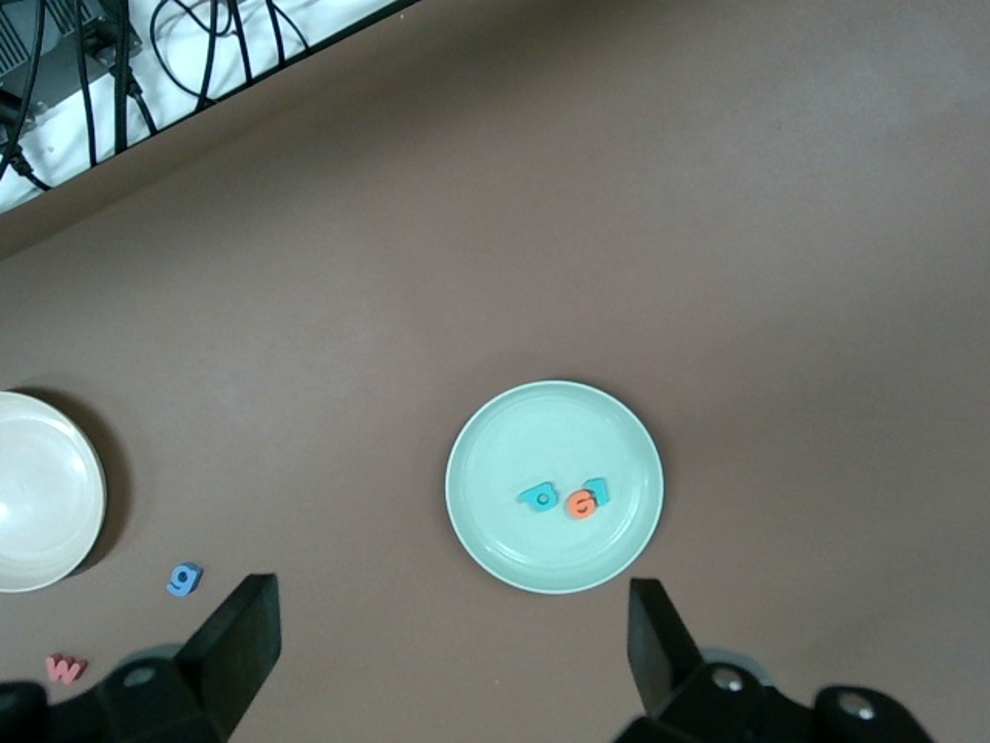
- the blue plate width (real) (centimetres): 20
